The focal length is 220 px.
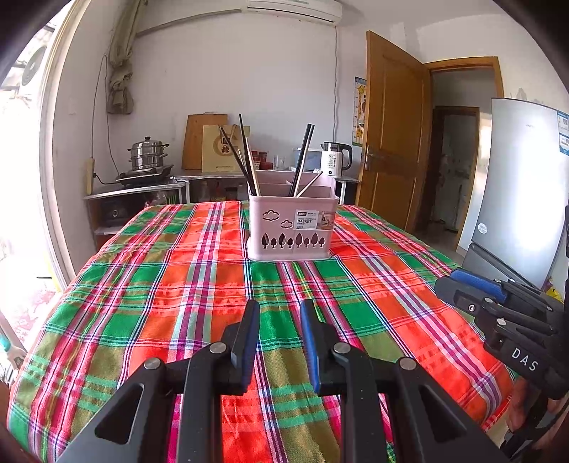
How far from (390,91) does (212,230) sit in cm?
162.6

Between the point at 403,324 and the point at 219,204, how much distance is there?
586 millimetres

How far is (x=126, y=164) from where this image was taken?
131.6 centimetres

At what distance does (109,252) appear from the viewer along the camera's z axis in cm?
32.8

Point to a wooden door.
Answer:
[395,142]

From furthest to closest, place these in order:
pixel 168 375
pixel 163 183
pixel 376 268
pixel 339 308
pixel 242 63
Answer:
pixel 242 63 > pixel 163 183 > pixel 376 268 > pixel 339 308 > pixel 168 375

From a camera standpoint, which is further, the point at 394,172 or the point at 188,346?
the point at 394,172

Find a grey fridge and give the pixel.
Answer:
[526, 185]

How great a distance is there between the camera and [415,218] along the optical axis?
1805 mm

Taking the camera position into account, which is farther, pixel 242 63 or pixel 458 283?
pixel 242 63

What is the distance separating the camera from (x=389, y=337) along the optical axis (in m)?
0.219

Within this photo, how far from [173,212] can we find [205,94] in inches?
52.17

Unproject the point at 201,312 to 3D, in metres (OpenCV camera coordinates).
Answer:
(-0.095, 0.075, 0.239)

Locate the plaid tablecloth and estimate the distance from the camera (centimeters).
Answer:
(199, 285), 28.4 centimeters

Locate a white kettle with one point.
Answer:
[334, 160]

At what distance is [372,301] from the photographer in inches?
11.01

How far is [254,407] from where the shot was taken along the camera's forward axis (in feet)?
0.470

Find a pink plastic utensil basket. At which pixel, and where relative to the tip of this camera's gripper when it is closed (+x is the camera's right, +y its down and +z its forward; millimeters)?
(292, 228), offset (16, -68, 220)

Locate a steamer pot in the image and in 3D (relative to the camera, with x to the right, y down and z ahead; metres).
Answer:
(148, 153), at (-0.855, -0.610, 1.108)

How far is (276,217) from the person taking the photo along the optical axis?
338mm

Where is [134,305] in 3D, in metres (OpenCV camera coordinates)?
(-0.192, 0.073, 0.230)

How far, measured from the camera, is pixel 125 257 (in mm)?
324

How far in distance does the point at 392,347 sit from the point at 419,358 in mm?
38
